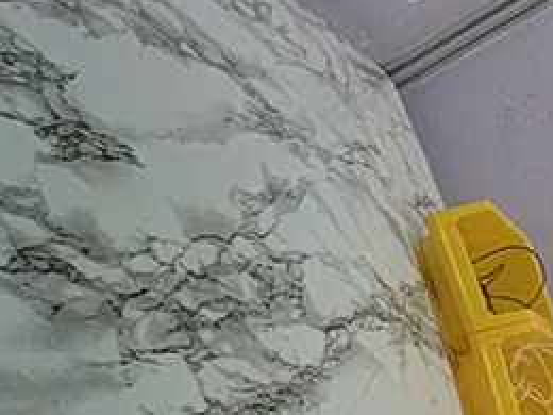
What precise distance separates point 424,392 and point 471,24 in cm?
56.3

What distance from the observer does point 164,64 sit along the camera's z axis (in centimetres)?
43.2

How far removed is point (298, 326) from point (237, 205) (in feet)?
0.26

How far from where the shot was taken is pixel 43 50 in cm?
33.6

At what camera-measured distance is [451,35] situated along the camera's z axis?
93.9 cm

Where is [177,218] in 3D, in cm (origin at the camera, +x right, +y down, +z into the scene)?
(-5.1, 0.5, 36.6)

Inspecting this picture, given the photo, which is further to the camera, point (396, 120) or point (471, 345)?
point (396, 120)

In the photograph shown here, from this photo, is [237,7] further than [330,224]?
Yes

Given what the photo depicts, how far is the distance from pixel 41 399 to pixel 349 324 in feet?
0.91

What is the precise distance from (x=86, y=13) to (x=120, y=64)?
1.44 inches

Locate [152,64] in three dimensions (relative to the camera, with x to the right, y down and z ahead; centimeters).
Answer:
(-7.3, -8.5, 42.0)

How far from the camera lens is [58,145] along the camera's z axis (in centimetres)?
31.3

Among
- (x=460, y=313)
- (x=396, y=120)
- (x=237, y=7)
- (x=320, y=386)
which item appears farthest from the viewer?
(x=396, y=120)

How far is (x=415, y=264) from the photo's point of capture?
660 millimetres

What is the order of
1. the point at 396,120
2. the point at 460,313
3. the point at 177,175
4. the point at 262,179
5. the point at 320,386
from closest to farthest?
1. the point at 177,175
2. the point at 320,386
3. the point at 262,179
4. the point at 460,313
5. the point at 396,120

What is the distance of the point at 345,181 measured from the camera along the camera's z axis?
0.60m

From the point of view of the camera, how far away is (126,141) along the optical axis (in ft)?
1.18

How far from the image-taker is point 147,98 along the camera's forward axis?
39.7cm

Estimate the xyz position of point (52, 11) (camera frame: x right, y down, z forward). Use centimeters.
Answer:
(-11.6, -10.6, 36.0)

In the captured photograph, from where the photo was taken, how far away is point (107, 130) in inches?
13.78

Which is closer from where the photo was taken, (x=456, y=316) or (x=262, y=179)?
(x=262, y=179)

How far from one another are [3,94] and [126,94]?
0.301ft

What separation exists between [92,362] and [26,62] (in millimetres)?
148
